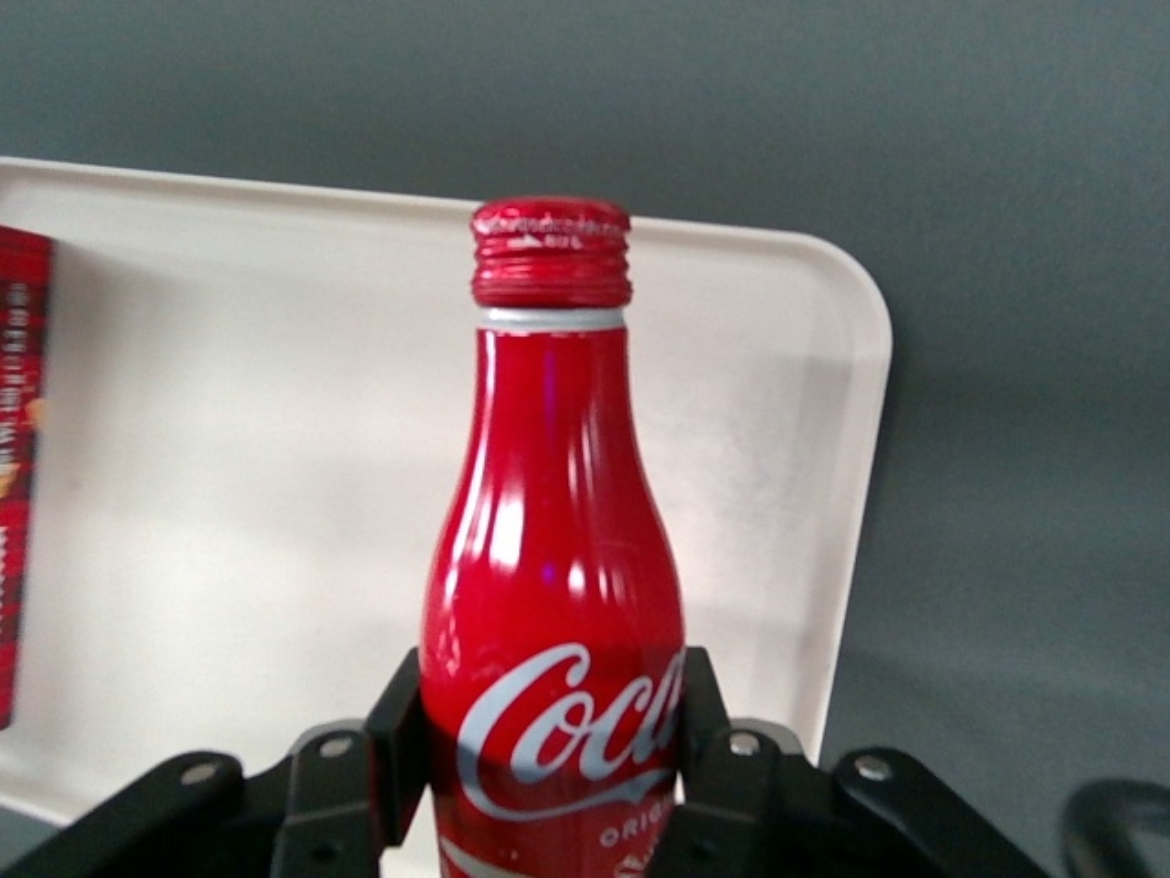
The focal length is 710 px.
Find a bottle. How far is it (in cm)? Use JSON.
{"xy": [551, 653], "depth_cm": 10.2}
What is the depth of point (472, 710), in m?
0.107
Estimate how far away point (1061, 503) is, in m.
0.221
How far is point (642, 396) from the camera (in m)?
0.248
